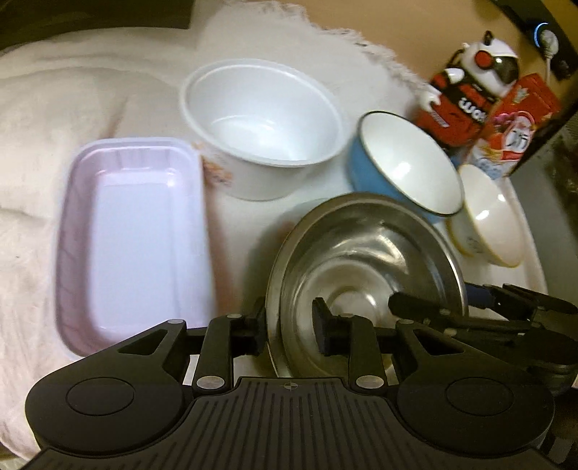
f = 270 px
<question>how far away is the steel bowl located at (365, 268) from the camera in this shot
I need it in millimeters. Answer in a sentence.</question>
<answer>The estimated depth of the steel bowl located at (365, 268) from the camera is 190 mm.</answer>
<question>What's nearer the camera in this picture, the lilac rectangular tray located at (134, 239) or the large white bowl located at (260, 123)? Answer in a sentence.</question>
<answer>When the lilac rectangular tray located at (134, 239) and the large white bowl located at (260, 123) are compared by distance to the camera, the closer is the lilac rectangular tray.</answer>
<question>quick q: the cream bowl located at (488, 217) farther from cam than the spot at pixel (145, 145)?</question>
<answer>yes</answer>
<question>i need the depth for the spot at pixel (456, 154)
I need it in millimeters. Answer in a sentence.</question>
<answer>The camera is separated from the spot at pixel (456, 154) by 368 mm.</answer>
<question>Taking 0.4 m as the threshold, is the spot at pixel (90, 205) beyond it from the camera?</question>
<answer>no</answer>
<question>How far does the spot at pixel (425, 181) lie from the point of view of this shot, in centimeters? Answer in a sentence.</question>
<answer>In this image, the depth of the spot at pixel (425, 181) is roughly 29 cm.</answer>
